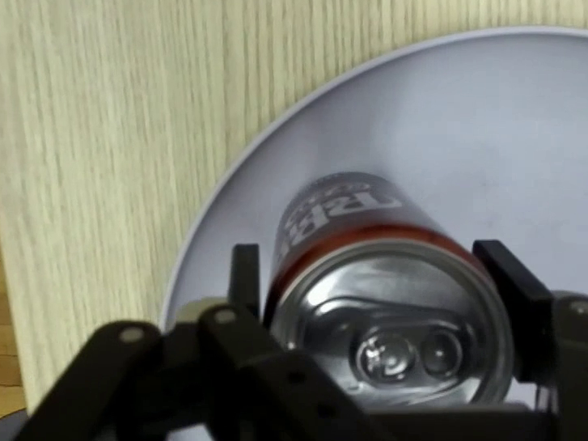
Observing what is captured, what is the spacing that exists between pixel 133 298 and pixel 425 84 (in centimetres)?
14.2

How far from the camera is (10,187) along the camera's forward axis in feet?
0.755

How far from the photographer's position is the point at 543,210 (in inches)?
9.14

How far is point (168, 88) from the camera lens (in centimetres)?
22.3

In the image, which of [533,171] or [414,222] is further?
[533,171]

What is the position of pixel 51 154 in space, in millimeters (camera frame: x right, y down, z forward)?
(-96, -26, 227)

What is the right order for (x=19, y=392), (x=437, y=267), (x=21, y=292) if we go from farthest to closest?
(x=19, y=392) → (x=21, y=292) → (x=437, y=267)

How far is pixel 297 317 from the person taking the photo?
0.137m

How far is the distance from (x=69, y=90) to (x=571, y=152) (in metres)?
0.192

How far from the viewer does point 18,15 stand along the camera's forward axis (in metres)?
0.215

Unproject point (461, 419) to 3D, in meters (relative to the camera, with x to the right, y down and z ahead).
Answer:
(0.026, 0.031, 0.095)

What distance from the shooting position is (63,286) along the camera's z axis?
240mm

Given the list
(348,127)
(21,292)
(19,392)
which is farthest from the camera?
(19,392)

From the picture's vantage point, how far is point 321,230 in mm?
152

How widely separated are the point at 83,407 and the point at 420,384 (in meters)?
0.076

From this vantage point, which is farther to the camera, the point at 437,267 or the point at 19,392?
the point at 19,392

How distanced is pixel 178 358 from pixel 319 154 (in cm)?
12.2

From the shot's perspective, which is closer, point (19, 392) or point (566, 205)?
point (566, 205)

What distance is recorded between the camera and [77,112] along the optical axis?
224mm

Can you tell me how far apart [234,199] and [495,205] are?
100mm

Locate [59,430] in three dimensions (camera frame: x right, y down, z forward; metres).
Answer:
(-0.036, 0.032, 0.088)

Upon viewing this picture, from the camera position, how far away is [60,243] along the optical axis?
0.774ft

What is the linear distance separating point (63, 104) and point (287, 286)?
0.136 m
